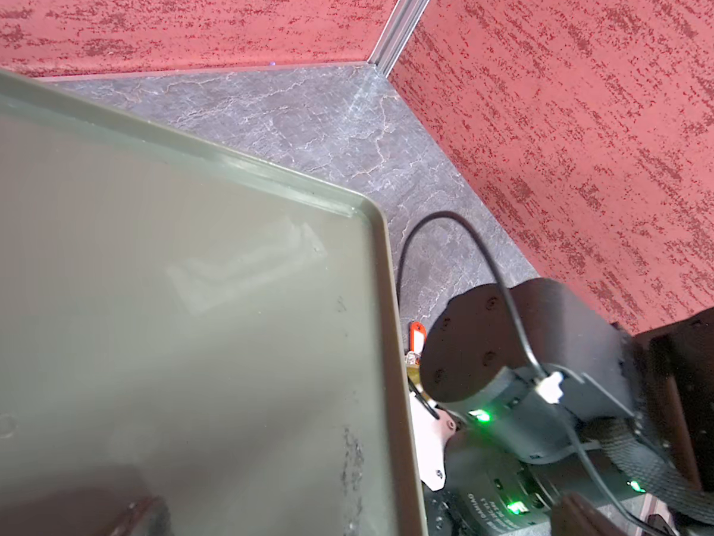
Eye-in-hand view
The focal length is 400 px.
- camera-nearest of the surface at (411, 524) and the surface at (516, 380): the surface at (411, 524)
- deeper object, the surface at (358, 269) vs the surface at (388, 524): the surface at (358, 269)
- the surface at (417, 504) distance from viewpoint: 4.9 inches
